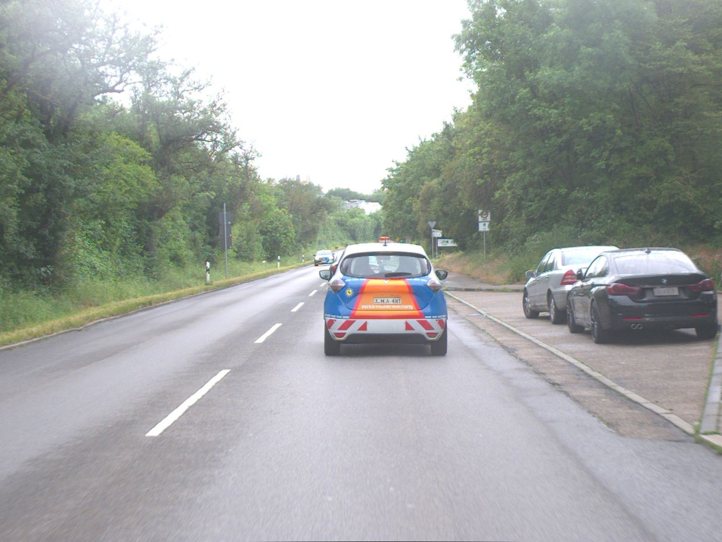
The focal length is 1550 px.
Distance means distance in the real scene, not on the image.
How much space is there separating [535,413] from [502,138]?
2166 inches

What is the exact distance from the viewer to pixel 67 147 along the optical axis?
43409mm

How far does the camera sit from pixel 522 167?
65.4 meters

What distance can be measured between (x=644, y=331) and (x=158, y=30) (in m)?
26.3

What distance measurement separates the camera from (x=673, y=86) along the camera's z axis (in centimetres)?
5670

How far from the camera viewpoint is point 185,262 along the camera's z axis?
75.7 meters

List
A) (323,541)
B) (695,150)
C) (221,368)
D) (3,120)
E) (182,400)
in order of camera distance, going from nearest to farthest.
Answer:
1. (323,541)
2. (182,400)
3. (221,368)
4. (3,120)
5. (695,150)

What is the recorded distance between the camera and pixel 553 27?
55.7 meters

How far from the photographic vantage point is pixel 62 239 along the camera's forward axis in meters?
43.8

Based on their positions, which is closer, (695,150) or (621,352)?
(621,352)

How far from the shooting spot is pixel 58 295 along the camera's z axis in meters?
43.3

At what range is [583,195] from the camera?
58.5 metres

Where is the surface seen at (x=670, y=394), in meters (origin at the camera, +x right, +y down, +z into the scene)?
(3.24, 1.28, 16.13)

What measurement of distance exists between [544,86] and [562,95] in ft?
19.2

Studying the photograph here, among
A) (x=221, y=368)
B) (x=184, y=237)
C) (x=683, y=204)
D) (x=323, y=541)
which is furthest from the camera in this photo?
(x=184, y=237)

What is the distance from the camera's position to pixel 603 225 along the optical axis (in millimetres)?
53984

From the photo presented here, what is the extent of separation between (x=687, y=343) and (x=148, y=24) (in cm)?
2691

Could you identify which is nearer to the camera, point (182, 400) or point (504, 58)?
point (182, 400)

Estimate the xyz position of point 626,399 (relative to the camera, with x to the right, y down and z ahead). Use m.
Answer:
(2.74, 1.32, 15.96)

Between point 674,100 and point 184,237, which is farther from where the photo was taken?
point 184,237

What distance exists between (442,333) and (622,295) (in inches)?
151

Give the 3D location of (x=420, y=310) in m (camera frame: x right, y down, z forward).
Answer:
(0.78, 0.51, 20.16)

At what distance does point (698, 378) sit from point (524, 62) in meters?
39.0
